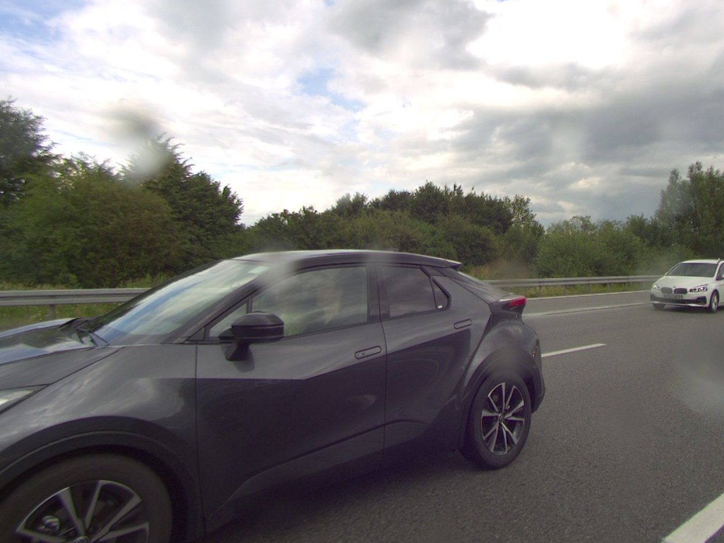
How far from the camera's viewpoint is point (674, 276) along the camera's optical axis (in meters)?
16.0

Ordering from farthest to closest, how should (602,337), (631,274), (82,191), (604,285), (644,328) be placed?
(631,274)
(604,285)
(82,191)
(644,328)
(602,337)

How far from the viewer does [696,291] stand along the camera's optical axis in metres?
15.0

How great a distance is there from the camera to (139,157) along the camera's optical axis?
29242mm

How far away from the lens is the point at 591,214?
50789mm

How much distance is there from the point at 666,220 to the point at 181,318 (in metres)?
50.1

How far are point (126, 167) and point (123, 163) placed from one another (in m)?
2.92

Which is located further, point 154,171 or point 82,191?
point 154,171

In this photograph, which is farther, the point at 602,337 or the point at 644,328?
the point at 644,328

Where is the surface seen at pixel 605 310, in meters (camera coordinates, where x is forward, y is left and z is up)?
(14.85, -7.11, -1.11)

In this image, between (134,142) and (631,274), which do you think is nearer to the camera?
(134,142)

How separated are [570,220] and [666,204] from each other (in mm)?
8923

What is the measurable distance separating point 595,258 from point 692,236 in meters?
17.0

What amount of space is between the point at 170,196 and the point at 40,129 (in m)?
9.34

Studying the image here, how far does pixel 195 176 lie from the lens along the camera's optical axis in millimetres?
30203

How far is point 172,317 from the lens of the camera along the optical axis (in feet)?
12.7

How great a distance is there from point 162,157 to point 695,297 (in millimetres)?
26824

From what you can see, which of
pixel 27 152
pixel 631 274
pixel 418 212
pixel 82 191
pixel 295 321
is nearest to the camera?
pixel 295 321

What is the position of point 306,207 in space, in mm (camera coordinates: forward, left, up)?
(29613, 3095, 3478)

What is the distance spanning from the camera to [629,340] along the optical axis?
9381 mm

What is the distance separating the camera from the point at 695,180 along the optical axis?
4565 cm

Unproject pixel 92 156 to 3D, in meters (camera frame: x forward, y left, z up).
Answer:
(26.54, 13.09, 5.43)

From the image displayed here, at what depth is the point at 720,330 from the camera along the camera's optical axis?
10864 mm
